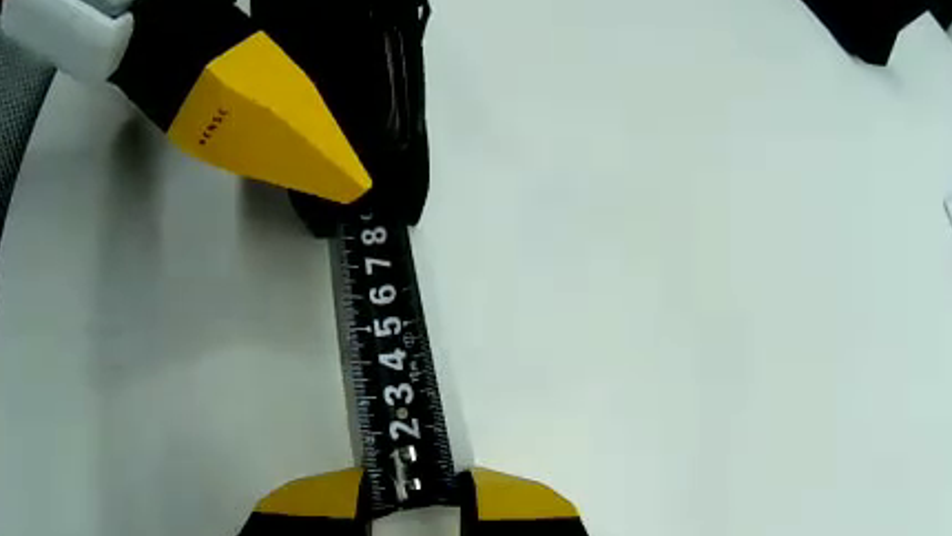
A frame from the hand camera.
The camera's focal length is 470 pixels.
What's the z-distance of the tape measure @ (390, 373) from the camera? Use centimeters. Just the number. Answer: 11.8
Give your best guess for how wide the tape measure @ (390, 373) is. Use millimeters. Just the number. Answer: 23
